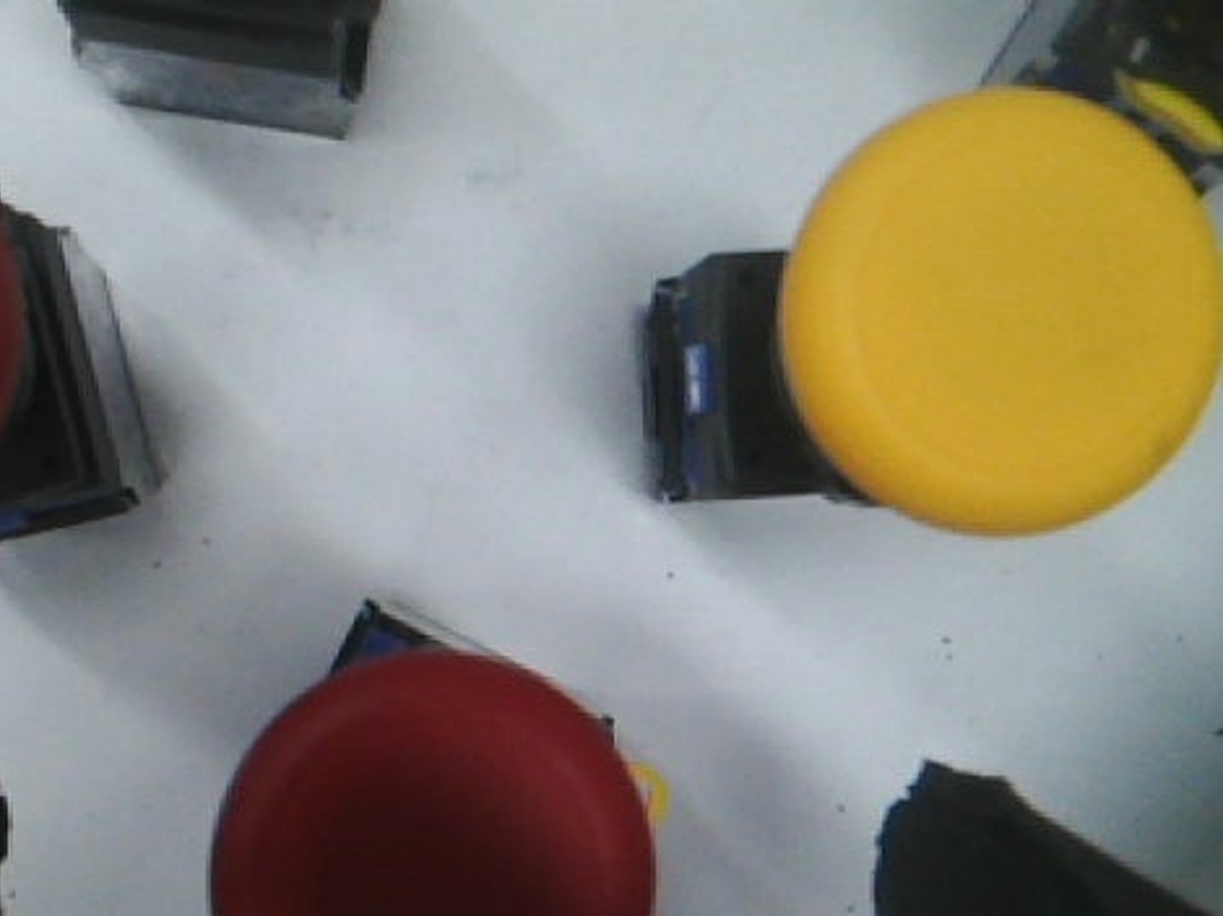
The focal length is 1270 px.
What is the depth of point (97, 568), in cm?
17.9
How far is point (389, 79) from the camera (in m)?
0.179
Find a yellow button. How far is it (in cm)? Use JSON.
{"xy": [1005, 292], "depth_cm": 10.8}
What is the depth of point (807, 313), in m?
0.110
